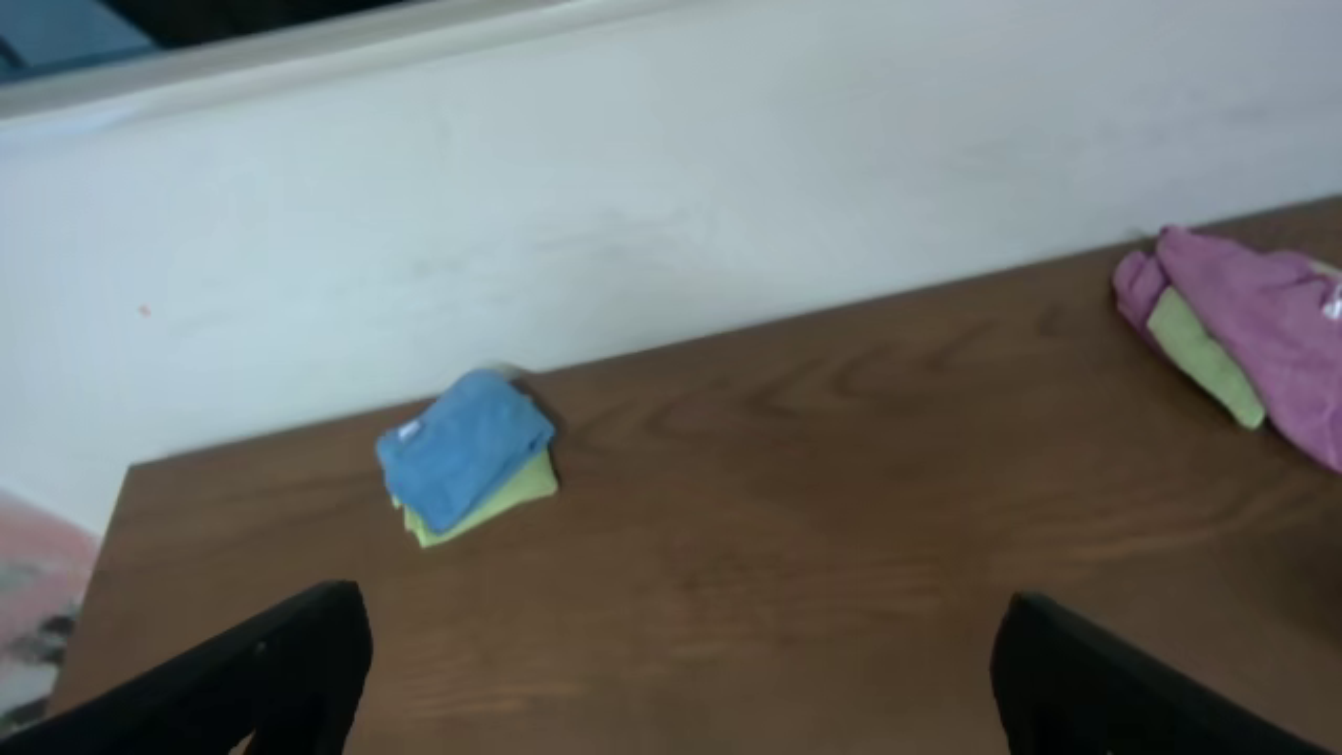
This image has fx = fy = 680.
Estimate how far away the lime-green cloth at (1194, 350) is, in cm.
61.9
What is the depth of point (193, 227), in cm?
61.9
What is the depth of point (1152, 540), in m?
0.602
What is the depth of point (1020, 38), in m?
0.609
